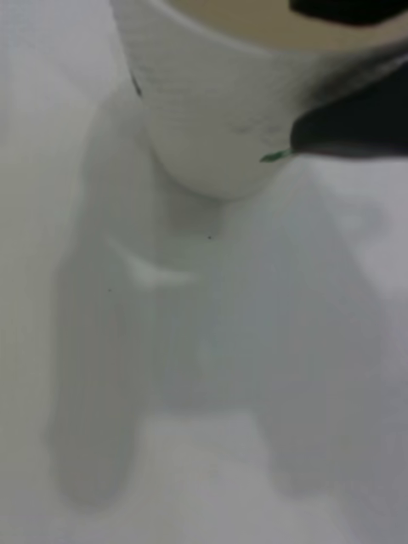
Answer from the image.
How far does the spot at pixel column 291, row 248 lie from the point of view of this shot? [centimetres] 23.6
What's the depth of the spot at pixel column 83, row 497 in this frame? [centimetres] 20.9
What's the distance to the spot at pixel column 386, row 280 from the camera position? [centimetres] 23.8
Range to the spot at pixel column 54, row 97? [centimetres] 23.7
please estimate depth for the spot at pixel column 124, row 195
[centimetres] 23.2
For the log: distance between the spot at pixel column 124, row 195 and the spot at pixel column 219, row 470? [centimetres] 12.4
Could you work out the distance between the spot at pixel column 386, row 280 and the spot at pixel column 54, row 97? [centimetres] 17.2
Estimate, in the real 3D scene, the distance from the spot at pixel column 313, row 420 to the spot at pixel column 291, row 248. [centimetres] 7.5
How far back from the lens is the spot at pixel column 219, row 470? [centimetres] 21.6
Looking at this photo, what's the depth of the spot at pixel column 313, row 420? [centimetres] 22.3
